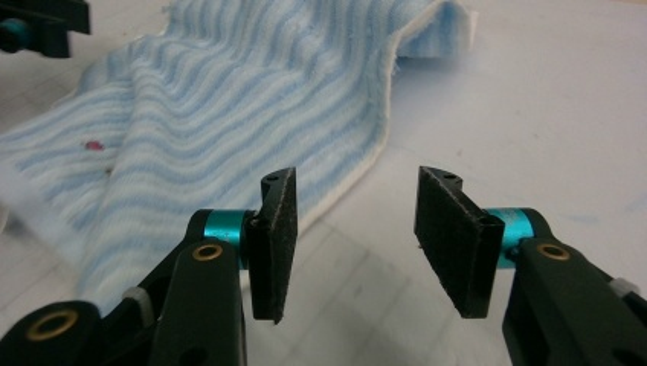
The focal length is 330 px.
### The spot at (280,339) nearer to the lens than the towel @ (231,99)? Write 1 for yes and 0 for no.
1

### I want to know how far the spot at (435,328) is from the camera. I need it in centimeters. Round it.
12 cm

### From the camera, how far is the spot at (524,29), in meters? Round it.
0.23 m

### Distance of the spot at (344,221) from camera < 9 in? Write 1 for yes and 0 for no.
1

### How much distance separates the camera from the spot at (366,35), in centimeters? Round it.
20 cm

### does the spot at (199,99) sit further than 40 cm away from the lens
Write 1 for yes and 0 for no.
0

